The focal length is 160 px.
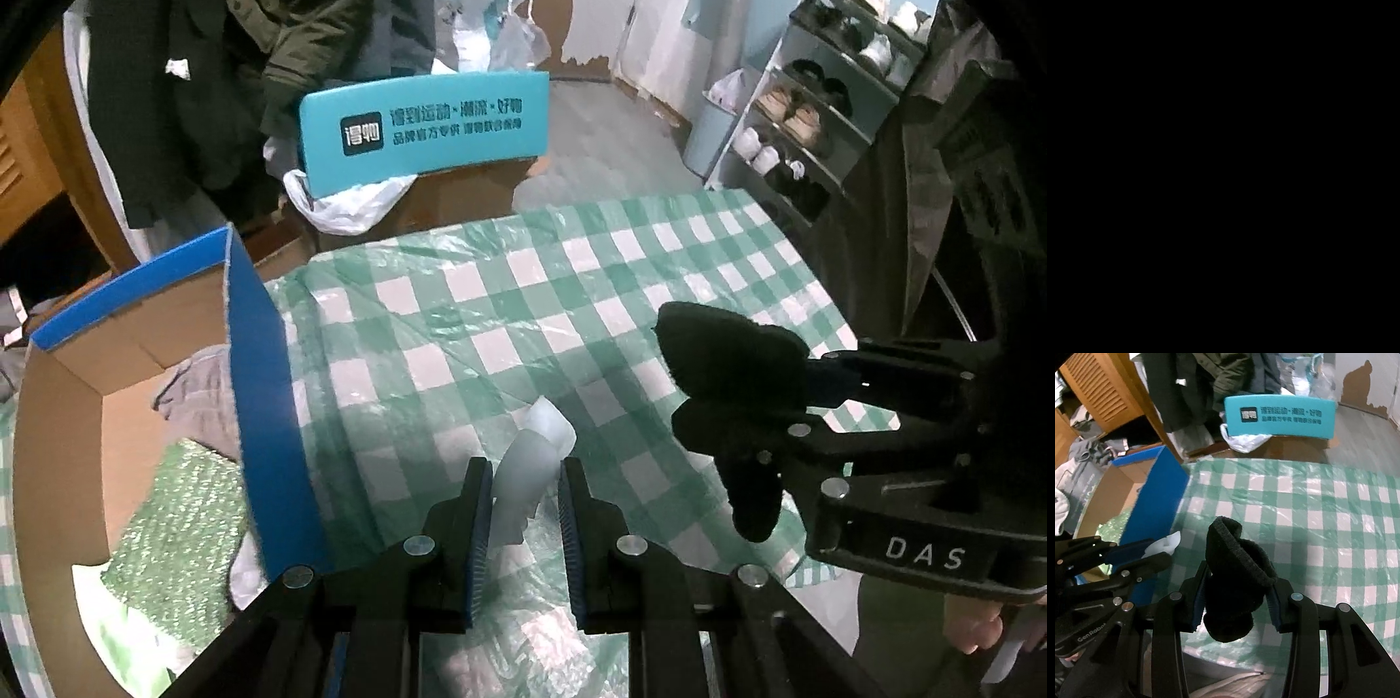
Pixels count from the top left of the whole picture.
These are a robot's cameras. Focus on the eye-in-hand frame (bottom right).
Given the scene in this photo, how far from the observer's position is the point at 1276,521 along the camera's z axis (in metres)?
0.289

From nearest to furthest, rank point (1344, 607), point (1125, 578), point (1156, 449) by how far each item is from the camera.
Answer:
point (1344, 607) < point (1125, 578) < point (1156, 449)

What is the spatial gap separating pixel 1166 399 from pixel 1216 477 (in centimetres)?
42.2

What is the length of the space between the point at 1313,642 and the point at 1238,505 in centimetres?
28.3

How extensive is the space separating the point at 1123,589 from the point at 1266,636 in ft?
0.705

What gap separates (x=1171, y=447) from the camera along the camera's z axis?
81.9cm

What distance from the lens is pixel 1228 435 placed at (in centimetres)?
48.0

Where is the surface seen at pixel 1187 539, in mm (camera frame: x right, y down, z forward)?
(-74, 27, 298)

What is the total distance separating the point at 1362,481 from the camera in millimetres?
252

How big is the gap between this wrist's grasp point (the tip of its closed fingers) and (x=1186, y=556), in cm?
17.9

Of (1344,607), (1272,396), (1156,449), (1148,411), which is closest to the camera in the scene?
(1344,607)

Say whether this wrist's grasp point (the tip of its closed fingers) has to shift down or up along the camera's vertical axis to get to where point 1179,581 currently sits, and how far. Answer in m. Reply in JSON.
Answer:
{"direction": "down", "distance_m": 0.063}

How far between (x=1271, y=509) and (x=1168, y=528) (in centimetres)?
20.6

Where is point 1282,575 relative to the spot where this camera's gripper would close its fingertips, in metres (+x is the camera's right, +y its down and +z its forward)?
(0.081, 0.046, 0.122)

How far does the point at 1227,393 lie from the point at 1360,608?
61.0cm

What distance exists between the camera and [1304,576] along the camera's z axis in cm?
24.0

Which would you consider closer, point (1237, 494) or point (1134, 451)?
point (1237, 494)

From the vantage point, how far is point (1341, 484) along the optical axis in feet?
0.881

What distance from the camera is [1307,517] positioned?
276 millimetres

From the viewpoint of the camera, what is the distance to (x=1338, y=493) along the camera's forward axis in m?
0.268

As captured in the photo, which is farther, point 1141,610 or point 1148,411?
point 1148,411

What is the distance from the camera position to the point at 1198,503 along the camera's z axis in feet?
1.062

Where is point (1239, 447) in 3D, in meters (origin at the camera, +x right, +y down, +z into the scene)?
(0.037, -0.253, 0.488)

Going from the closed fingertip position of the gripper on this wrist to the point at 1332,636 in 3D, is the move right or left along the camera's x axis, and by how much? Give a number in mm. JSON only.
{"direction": "right", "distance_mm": 41}

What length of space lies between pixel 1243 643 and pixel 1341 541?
242mm

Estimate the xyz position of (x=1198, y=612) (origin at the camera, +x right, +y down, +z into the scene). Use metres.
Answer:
(-0.016, 0.047, 0.078)
